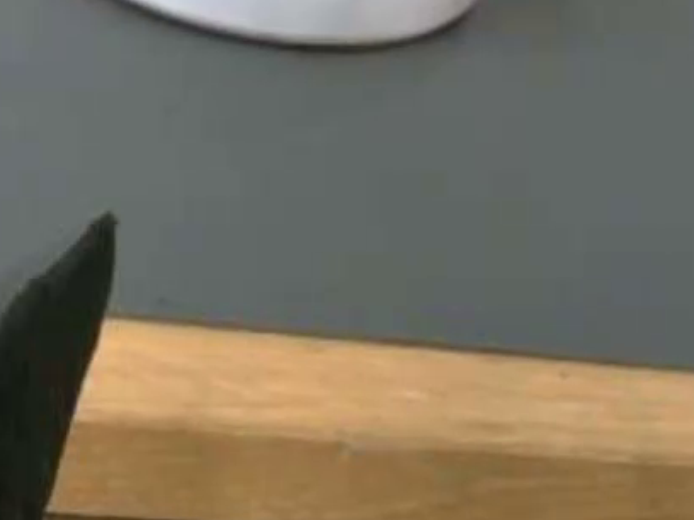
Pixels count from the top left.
Taking depth into account, what's the distance between point (157, 158) and point (613, 208)? I need it in centimetres.
=> 14.3 centimeters.
what's the real distance point (679, 332) to point (383, 447)
I need it in centimetres.
=> 9.4 centimeters.
Distance of point (383, 447) from the lens? I need it in centimetres.
=> 18.8 centimeters.
